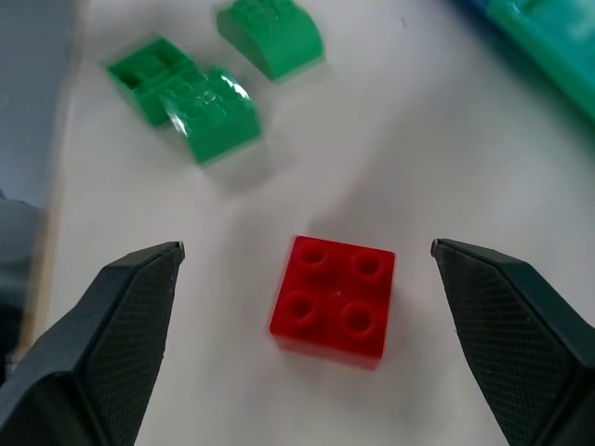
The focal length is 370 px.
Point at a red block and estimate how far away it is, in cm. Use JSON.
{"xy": [337, 297], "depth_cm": 10.1}
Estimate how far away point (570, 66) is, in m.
0.124
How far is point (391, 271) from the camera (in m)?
0.103
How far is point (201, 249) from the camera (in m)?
0.132
